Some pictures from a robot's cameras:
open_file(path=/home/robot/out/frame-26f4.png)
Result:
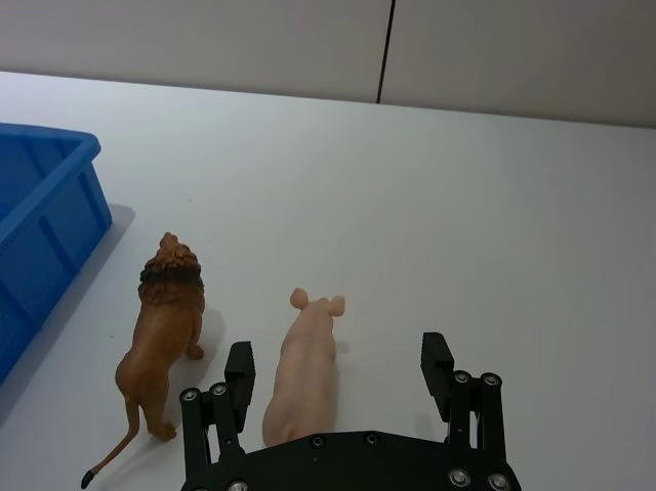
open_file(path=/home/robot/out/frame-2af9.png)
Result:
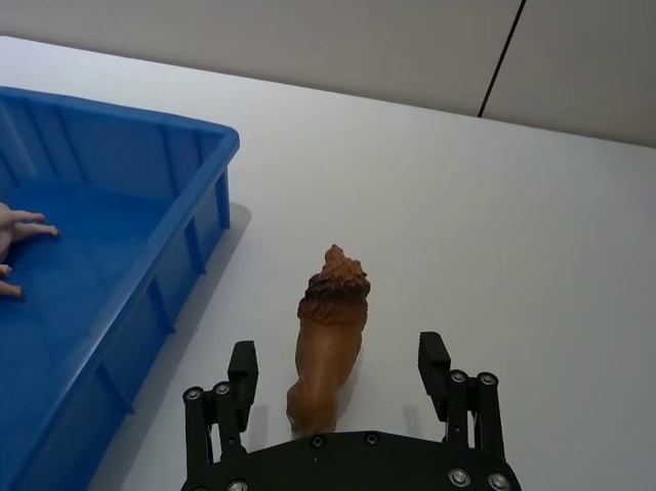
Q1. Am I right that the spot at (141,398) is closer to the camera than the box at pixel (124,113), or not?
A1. yes

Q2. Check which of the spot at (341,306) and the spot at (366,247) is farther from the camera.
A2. the spot at (366,247)

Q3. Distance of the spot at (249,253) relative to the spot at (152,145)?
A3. about 0.099 metres

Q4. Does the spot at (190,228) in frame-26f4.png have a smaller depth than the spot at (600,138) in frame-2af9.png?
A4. yes

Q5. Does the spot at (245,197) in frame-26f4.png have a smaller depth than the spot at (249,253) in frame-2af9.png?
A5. no

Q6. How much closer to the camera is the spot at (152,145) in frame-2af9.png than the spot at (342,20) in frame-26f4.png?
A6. 0.172 metres

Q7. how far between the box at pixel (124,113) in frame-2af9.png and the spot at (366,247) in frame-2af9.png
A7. about 0.192 metres

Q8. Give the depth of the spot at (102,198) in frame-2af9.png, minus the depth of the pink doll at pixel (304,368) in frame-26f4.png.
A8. 0.115 metres

